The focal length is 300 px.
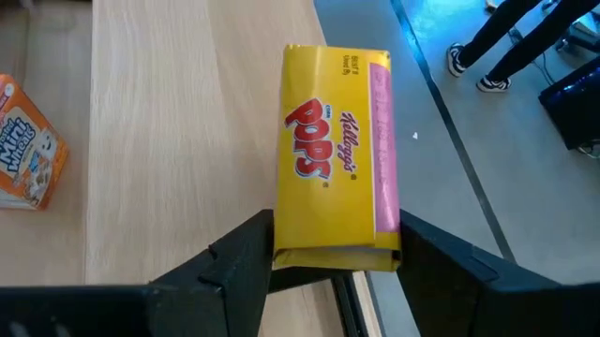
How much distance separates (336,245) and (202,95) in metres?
0.189

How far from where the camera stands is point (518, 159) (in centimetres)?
190.1

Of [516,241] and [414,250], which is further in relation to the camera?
[516,241]

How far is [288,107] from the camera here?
9.9 cm

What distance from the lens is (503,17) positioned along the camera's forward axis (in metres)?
1.610

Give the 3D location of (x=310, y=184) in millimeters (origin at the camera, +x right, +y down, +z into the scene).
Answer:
(1, 5, 91)

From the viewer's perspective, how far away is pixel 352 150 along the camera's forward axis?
0.309ft

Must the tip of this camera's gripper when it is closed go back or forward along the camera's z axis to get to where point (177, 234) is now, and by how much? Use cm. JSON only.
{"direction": "forward", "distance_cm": 8.1}

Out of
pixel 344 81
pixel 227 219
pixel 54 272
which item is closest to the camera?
pixel 344 81

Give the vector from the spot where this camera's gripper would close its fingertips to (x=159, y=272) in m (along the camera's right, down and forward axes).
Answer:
(-0.097, 0.042, 0.069)

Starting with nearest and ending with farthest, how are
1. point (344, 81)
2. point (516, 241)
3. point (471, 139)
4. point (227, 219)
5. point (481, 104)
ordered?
point (344, 81)
point (227, 219)
point (516, 241)
point (471, 139)
point (481, 104)

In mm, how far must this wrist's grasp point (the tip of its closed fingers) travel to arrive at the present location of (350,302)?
269

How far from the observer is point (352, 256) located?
0.092 meters

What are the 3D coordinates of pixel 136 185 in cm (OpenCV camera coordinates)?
(-10.9, 1.1, 19.4)

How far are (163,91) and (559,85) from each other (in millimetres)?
2743

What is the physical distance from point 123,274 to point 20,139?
0.551 ft

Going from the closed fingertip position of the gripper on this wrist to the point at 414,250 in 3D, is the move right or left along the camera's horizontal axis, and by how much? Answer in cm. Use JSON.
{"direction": "right", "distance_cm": 1.9}

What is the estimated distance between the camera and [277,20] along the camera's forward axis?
0.291 meters

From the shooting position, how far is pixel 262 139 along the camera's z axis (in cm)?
23.4

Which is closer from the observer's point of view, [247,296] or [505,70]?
[247,296]

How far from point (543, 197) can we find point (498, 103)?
2.231ft

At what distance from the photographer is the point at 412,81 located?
74.09 inches

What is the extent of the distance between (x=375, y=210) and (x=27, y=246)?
0.347 meters

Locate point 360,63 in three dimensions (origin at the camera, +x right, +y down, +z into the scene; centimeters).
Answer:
(1.8, -3.6, 10.3)

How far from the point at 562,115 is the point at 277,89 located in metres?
2.628

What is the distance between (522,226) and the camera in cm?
168.7

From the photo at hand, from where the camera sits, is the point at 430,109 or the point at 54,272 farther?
the point at 430,109
